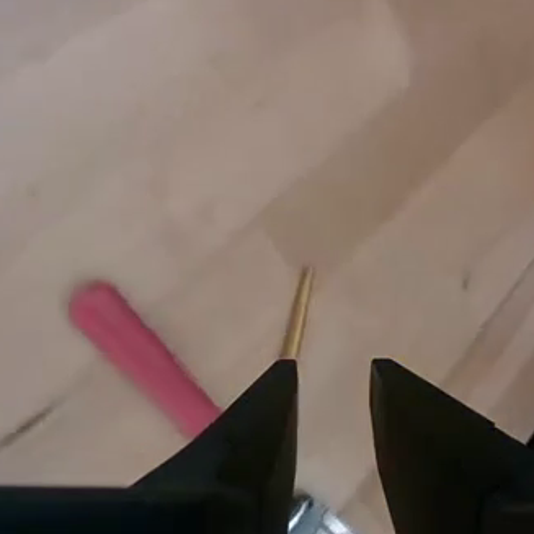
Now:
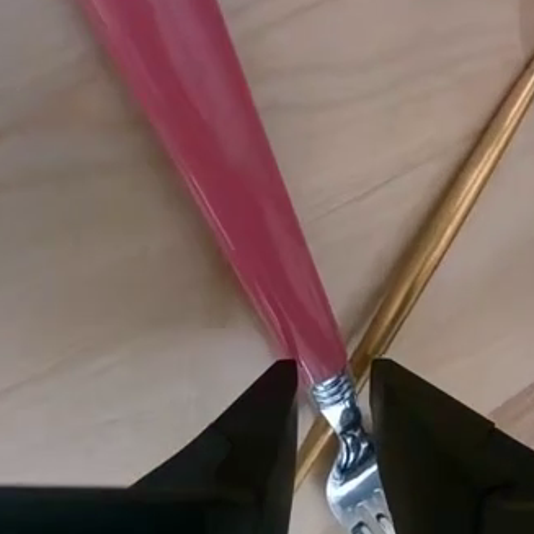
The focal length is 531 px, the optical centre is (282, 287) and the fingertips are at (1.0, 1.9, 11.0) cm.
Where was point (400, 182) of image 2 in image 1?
[258, 356]
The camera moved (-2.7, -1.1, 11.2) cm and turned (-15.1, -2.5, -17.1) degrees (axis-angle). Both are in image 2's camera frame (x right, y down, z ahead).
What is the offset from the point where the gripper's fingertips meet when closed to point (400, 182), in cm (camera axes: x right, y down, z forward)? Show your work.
Match in image 1: (258, 356)
Lens distortion: small
With the camera's turn undone = (258, 356) rotated by (15.1, 2.5, 17.1) degrees = (283, 211)
Parallax in x = 283 − 400 = -117 px
Pixels from centre = 283 − 282 = 1 px
Depth = (focal length × move right − pixels from centre × move ahead) ÷ parallax = (531 × (-2.7) − 1 × 11.2) ÷ (-117) = (-1433.7 − 11.2) ÷ (-117) = -1444.9 ÷ (-117) = 12.3 cm
Right of the camera = (x − centre x) × depth ÷ focal length = (400 − 282) × 12.3 ÷ 531 = 2.7 cm
Down from the camera = (y − centre y) × depth ÷ focal length = (182 − 287) × 12.3 ÷ 531 = -2.4 cm
From the fingertips = (right, down, depth) − fingertips = (2.7, -2.4, 12.3) − (1.0, 1.9, 11.0) = (1.7, -4.3, 1.3) cm
Would closing now pinch that exact spot? no
